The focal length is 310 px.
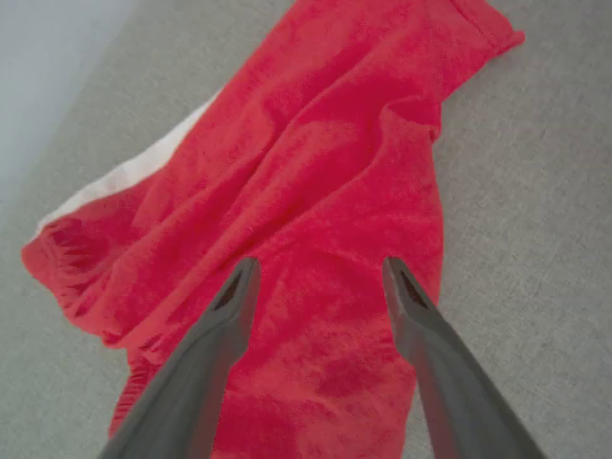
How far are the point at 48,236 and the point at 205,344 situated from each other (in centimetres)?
17.6

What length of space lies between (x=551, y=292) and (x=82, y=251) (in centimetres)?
26.6

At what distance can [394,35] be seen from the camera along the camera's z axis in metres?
0.154

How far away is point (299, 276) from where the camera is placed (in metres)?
0.156

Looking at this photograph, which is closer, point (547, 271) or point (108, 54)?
point (547, 271)

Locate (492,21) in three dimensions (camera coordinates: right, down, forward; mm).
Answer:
(103, -115, 158)

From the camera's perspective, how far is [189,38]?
22.2 cm

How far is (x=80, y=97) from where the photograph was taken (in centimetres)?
24.4

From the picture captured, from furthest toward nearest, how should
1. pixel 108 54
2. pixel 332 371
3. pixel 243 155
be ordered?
pixel 108 54 → pixel 243 155 → pixel 332 371

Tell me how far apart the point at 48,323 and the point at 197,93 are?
7.51 inches

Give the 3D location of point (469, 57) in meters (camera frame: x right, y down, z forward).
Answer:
(0.087, -0.093, 0.157)

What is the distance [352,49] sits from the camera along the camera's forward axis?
16.5cm

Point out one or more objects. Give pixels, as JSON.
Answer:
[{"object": "white band", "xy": [131, 172]}]

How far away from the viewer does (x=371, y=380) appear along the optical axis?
15.0 centimetres

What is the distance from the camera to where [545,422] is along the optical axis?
0.157 metres

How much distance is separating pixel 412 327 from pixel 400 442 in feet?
0.372

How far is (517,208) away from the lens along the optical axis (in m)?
0.161

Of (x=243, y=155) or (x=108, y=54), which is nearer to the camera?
(x=243, y=155)
